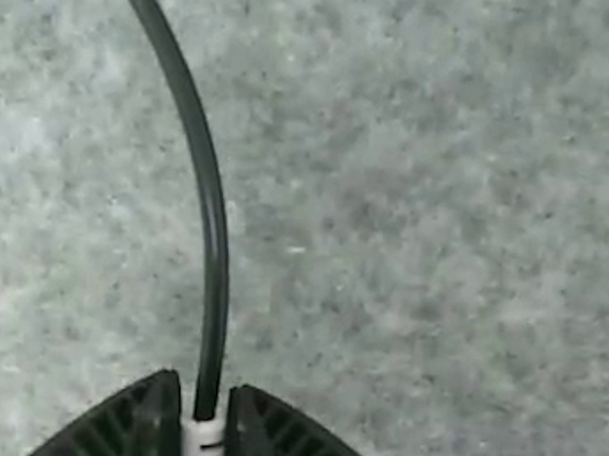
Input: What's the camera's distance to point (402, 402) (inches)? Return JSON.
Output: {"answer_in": 5.2}
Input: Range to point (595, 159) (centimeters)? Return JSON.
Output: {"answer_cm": 13.3}
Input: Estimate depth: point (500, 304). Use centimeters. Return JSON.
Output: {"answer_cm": 13.2}
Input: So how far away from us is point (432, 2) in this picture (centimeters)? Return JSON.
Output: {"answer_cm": 13.1}
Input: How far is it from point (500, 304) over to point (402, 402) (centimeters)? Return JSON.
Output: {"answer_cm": 2.3}
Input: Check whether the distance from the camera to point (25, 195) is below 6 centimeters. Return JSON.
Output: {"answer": false}
